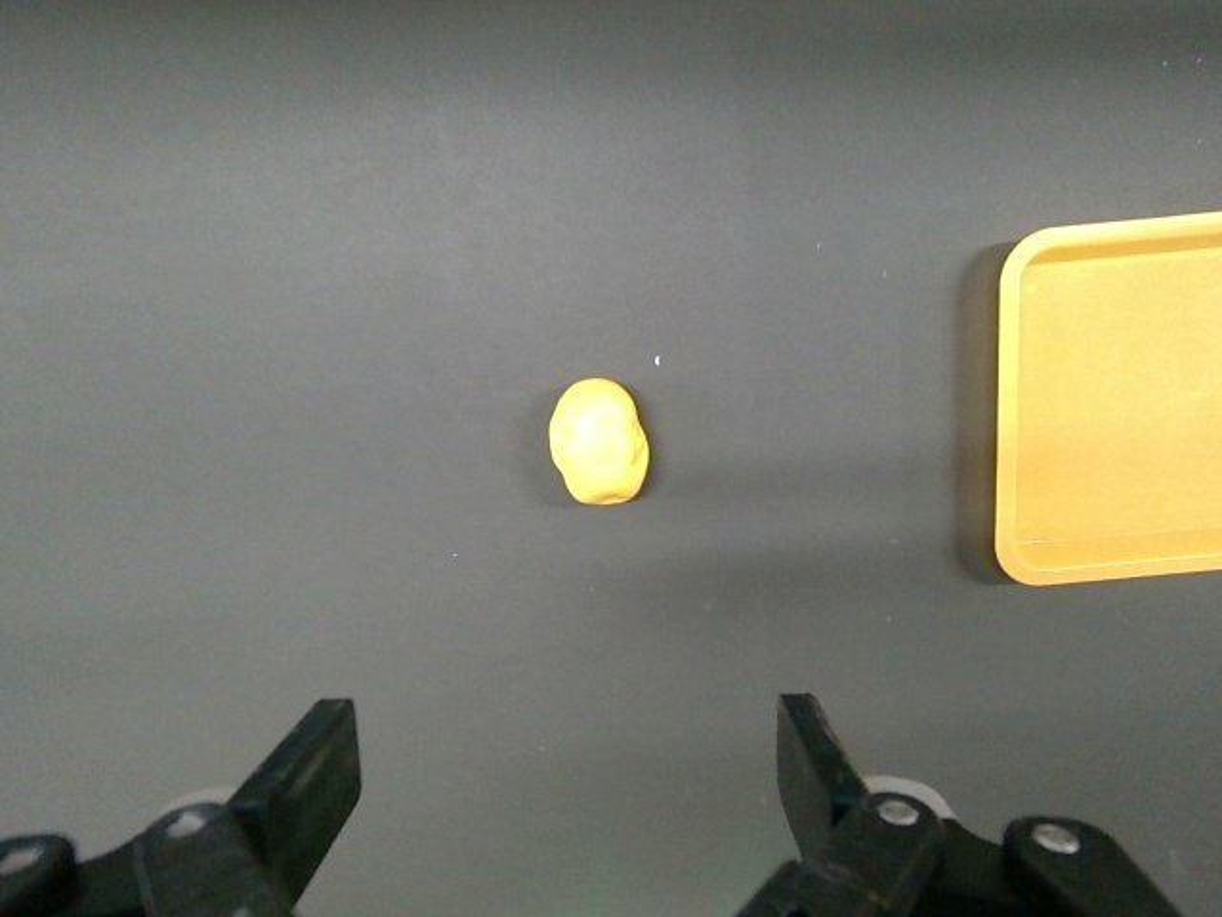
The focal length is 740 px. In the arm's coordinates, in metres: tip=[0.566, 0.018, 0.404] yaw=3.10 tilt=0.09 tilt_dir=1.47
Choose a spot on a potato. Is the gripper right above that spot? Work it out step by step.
Potato: pixel (602, 440)
Spot straight below the gripper: (605, 463)
Offset right in the picture ≈ -0.002 m
Offset up in the picture ≈ 0.016 m
Picture right, in the arm's axes = (cos(yaw), sin(yaw)) = (cos(3.10), sin(3.10)) = (-0.999, 0.042)
Picture up, in the arm's axes = (-sin(yaw), cos(yaw)) = (-0.042, -0.999)
Move = offset right · picture right + offset up · picture up = -0.002 · (-0.999, 0.042) + 0.016 · (-0.042, -0.999) = (0.001, -0.016) m
Goal = tip + move = (0.566, 0.018) + (0.001, -0.016) = (0.567, 0.002) m
Distance to move = √(0.001² + (-0.016)²) = 0.016 m
Lined up (within 0.02 m)? 0.016 < 0.02, so yes
